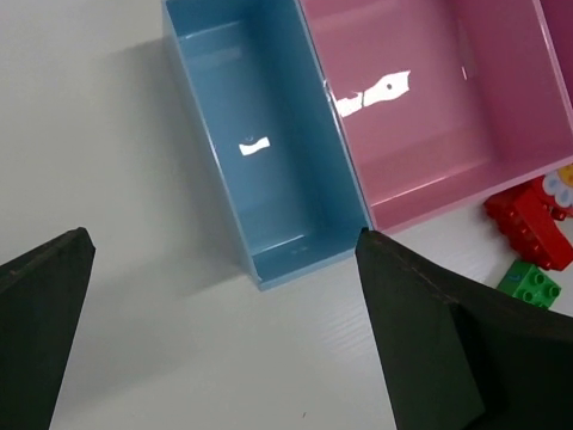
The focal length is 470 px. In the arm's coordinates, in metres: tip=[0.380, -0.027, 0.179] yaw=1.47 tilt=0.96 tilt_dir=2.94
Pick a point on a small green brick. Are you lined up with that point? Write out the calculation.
Small green brick: pixel (523, 281)
Going straight down, the gripper lands at: (197, 230)
Offset right in the image ≈ 0.239 m
Offset up in the image ≈ -0.040 m
Image right, in the arm's axes = (cos(yaw), sin(yaw)) = (cos(1.47), sin(1.47)) = (0.101, 0.995)
Image up, in the arm's axes = (-sin(yaw), cos(yaw)) = (-0.995, 0.101)
Move = offset right × image right + offset up × image up = 0.239 × (0.101, 0.995) + (-0.040) × (-0.995, 0.101) = (0.064, 0.234) m
Goal = tip + move = (0.380, -0.027) + (0.064, 0.234) = (0.444, 0.207) m
Distance to move = √(0.064² + 0.234²) = 0.243 m
Lined up (within 0.02 m)? 0.243 ≥ 0.02, so no
